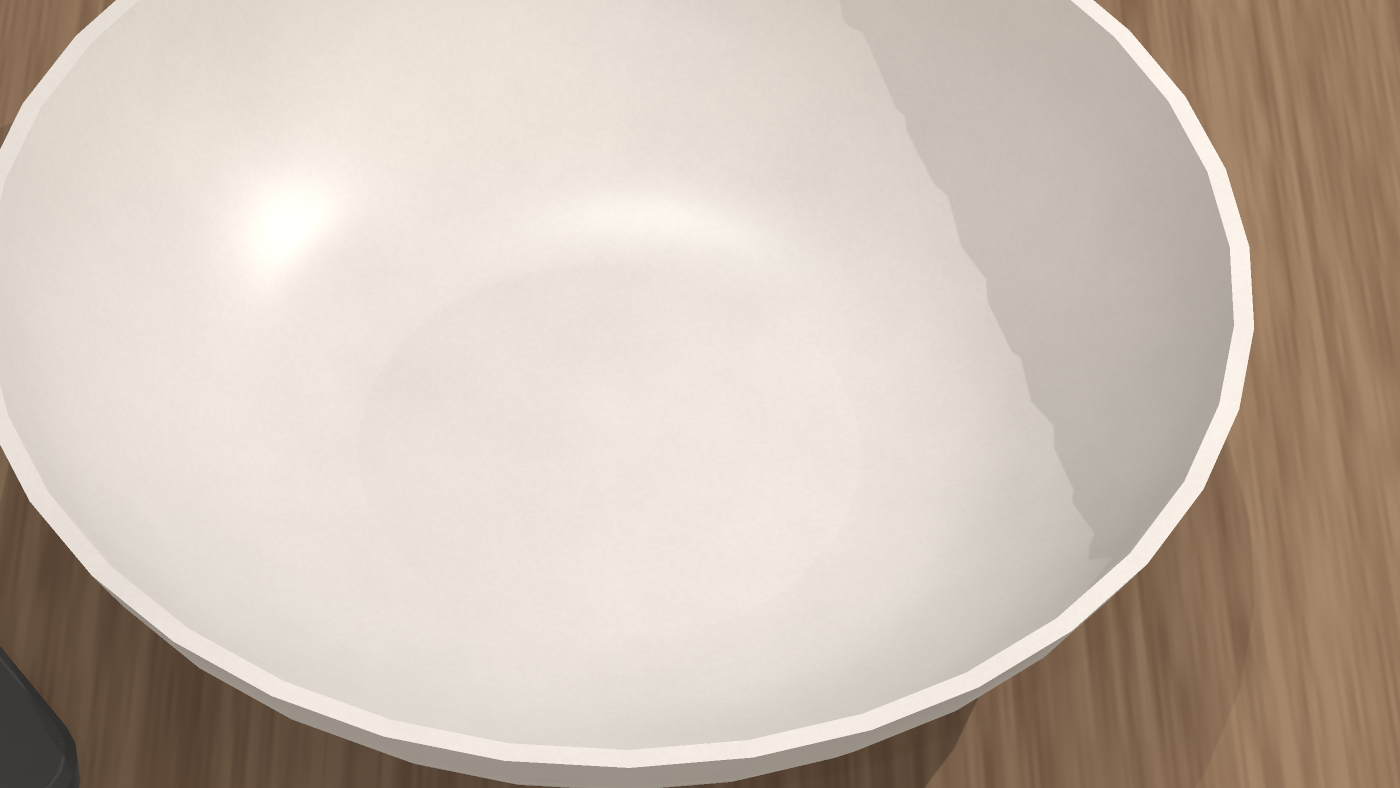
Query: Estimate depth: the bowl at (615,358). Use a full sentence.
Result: The camera's distance to the bowl at (615,358) comes out to 64.5 cm.
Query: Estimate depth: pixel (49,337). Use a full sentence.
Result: The camera's distance to pixel (49,337) comes out to 60.5 cm.
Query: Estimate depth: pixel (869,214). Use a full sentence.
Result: The camera's distance to pixel (869,214) comes out to 65.9 cm.
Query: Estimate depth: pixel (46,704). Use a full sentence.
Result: The camera's distance to pixel (46,704) comes out to 59.1 cm.
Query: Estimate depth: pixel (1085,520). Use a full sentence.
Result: The camera's distance to pixel (1085,520) comes out to 59.9 cm.
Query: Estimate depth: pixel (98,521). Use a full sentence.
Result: The camera's distance to pixel (98,521) comes out to 58.2 cm.
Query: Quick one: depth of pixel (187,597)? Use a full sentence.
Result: Seen from the camera, pixel (187,597) lies at a depth of 58.3 cm.
